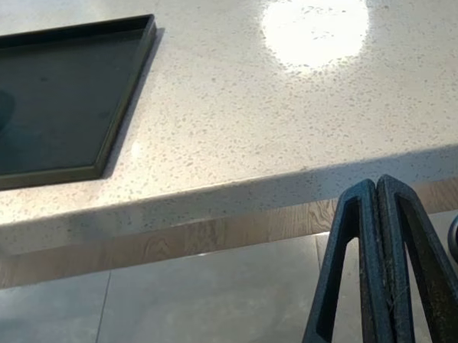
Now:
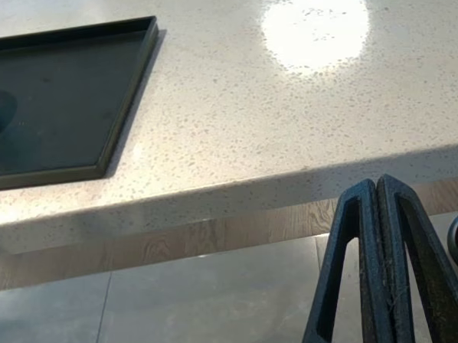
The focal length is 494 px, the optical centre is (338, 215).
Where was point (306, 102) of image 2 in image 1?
[306, 101]
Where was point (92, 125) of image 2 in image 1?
[89, 124]
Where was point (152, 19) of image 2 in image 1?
[149, 17]
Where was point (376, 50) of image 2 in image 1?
[376, 49]
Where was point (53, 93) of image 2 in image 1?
[50, 92]
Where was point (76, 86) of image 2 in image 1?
[73, 85]
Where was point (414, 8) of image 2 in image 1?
[415, 6]
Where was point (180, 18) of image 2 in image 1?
[178, 16]
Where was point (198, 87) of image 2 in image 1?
[197, 86]
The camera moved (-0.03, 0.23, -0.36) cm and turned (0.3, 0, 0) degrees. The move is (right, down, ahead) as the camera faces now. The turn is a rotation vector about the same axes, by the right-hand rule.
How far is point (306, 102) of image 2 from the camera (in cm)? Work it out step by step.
In image 1: (306, 101)
Lens distortion: small
Without the rotation = (306, 101) rotated by (-0.3, 0, 0) degrees = (306, 104)
Shift in y = 104 - 102 = 2 px, too small to triangulate
Depth: about 44.8 cm
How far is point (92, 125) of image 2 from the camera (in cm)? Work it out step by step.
In image 1: (89, 124)
Lens distortion: small
Without the rotation = (89, 124) rotated by (-0.3, 0, 0) degrees = (89, 127)
Shift in x = 89 - 92 = -3 px, too small to triangulate
Depth: about 45.5 cm
